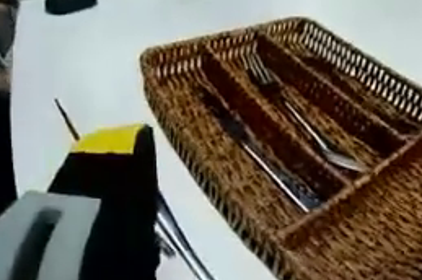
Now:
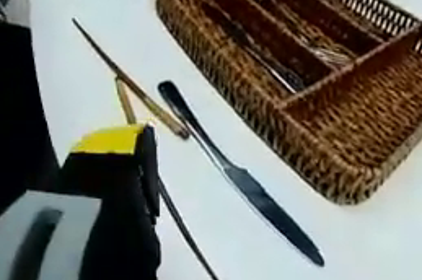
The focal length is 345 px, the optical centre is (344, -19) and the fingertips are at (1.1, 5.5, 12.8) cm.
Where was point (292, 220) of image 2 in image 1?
out of view
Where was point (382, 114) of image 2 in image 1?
[404, 225]
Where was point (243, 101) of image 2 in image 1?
[236, 219]
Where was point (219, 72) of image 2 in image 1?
[208, 181]
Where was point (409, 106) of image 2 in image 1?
out of view
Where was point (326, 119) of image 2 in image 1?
[337, 236]
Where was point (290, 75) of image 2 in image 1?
[296, 182]
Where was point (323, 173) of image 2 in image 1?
out of view
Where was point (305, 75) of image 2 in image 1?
[313, 183]
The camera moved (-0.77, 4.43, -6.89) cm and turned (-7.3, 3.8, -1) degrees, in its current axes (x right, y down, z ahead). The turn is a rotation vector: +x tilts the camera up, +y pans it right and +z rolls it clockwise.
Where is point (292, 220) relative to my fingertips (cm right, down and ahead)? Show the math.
In image 1: out of view, so can't triangulate
Estimated depth ≈ 22.0 cm
Right of the camera ≈ -4.1 cm
Down from the camera ≈ 18.8 cm
From the fingertips = (right, down, depth) − fingertips = (-4.1, 18.8, 22.0) − (1.1, 5.5, 12.8) = (-5.2, 13.3, 9.2) cm
Between the fingers? no
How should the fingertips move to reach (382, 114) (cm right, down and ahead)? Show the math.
In image 1: (404, 225)
Lens distortion: too large to triangulate
Estimated depth ≈ 34.3 cm
Right of the camera ≈ 3.9 cm
Down from the camera ≈ 14.1 cm
From the fingertips = (right, down, depth) − fingertips = (3.9, 14.1, 34.3) − (1.1, 5.5, 12.8) = (2.8, 8.6, 21.5) cm
Between the fingers? no
